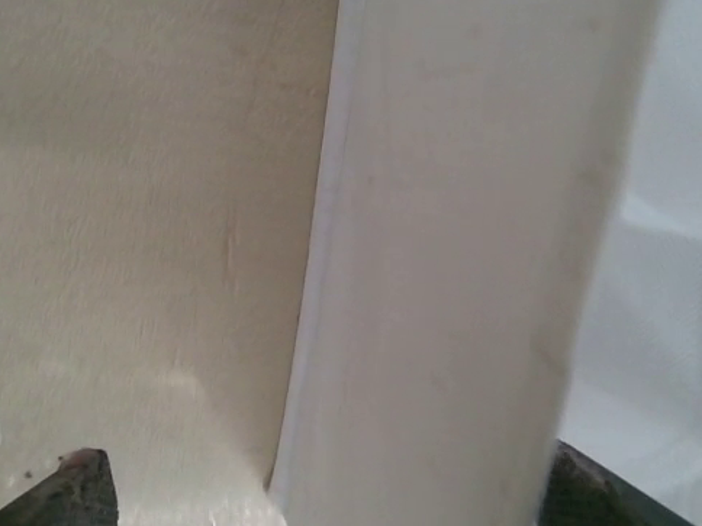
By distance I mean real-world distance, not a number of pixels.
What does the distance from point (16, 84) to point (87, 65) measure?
1.7 centimetres

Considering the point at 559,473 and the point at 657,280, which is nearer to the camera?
the point at 559,473

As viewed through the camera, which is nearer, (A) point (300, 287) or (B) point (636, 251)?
(A) point (300, 287)

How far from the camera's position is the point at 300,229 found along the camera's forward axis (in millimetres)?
169

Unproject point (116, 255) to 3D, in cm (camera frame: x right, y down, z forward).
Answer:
(-6.3, -0.2, 14.7)

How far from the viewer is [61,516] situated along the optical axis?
73 mm

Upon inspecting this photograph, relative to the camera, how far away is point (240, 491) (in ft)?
0.591

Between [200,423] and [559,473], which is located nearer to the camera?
[559,473]

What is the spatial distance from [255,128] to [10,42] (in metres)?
0.062

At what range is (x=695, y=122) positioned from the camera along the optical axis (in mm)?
212

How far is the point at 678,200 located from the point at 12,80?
22.1cm

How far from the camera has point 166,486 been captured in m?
0.168

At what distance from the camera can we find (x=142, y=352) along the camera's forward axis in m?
0.156

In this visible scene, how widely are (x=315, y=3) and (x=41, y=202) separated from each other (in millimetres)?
90

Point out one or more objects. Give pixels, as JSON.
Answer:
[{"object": "white tray", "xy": [466, 225]}]

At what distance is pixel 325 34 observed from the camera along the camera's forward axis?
159mm

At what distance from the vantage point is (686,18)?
0.655ft

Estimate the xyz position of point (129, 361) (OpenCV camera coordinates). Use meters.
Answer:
(-0.062, 0.028, 0.155)
